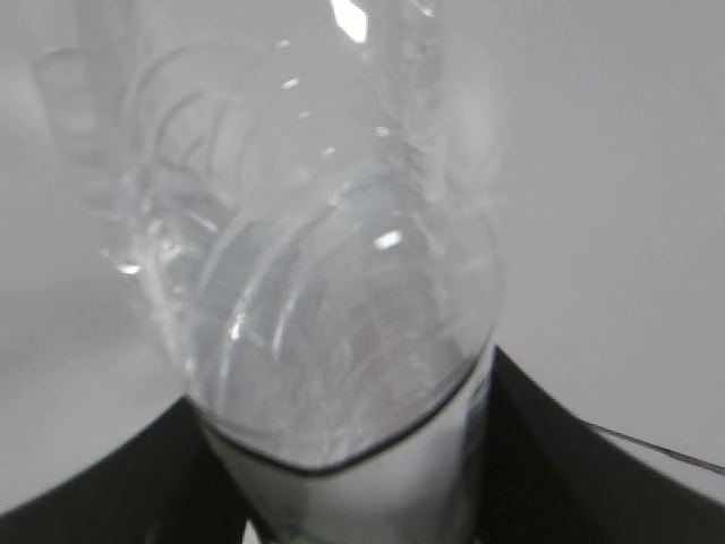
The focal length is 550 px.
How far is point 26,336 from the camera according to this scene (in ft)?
0.753

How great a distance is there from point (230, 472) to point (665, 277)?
10.12 inches

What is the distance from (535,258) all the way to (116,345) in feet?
0.728

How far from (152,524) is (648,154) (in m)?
0.284

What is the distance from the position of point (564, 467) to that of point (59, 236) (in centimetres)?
22.6

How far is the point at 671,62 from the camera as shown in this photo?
0.270 meters

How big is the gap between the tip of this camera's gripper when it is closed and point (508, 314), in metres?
0.218

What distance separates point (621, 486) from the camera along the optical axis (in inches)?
2.61

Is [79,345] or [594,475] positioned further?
[79,345]

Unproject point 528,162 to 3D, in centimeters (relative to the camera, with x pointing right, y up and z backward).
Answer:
(9.0, 4.9, -30.8)

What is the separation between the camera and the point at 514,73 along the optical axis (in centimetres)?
30.6

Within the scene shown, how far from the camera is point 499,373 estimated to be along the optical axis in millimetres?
97

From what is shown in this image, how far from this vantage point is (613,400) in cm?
29.7

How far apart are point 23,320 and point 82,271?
0.098ft

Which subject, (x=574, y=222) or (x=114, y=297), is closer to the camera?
(x=114, y=297)

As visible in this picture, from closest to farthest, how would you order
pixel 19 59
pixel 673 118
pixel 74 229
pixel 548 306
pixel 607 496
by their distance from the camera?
pixel 607 496 → pixel 19 59 → pixel 74 229 → pixel 673 118 → pixel 548 306

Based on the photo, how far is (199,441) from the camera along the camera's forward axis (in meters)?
0.079

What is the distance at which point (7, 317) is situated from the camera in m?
0.221

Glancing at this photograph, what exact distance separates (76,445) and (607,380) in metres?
0.266

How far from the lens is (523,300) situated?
31.6 centimetres

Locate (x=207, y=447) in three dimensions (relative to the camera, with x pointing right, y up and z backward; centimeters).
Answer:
(-2.2, -2.7, -7.8)

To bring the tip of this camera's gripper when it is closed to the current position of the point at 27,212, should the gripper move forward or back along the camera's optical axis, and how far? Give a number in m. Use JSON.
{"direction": "forward", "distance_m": 0.100}

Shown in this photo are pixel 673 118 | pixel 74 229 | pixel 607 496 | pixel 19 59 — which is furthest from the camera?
pixel 673 118

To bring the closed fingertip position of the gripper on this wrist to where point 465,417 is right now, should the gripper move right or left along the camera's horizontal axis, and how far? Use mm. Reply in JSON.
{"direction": "right", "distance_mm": 20}

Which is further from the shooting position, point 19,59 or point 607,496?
point 19,59

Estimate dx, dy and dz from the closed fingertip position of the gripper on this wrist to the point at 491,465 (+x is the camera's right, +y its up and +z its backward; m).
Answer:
(0.022, -0.010, 0.029)

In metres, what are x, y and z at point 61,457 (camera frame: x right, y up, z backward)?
(-0.137, -0.093, -0.253)
